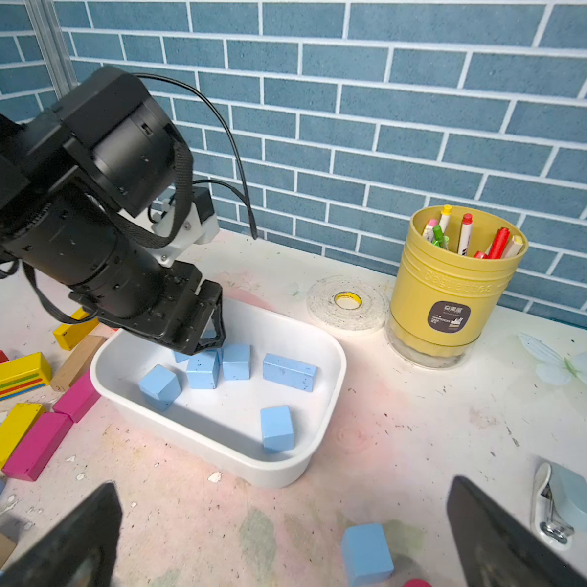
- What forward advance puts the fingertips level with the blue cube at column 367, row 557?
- roughly 83 mm
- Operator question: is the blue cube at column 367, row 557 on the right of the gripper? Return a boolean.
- true
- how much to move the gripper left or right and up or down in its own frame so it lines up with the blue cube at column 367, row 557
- right by 68 mm / down by 186 mm
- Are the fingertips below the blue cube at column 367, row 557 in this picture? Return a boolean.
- false
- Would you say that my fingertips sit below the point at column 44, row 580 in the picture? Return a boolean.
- false
